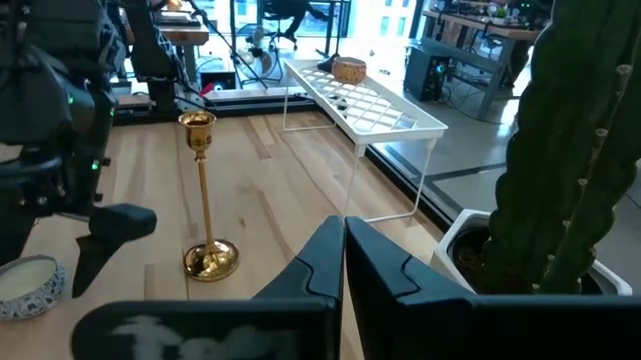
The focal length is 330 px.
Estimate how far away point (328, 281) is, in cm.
6.4
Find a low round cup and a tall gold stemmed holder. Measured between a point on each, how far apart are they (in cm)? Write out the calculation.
Low round cup: at (34, 278), depth ≈ 32.7 cm
Tall gold stemmed holder: at (212, 258), depth ≈ 38.7 cm
Difference in the image plane ≈ 16.3 cm
Depth difference = 38.7 - 32.7 = 6.0 cm
Total distance = √(difference in the image plane² + depth difference²) = √(16.3² + 6.0²) = 17.4 cm
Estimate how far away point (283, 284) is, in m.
0.063
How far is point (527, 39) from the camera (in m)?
2.789
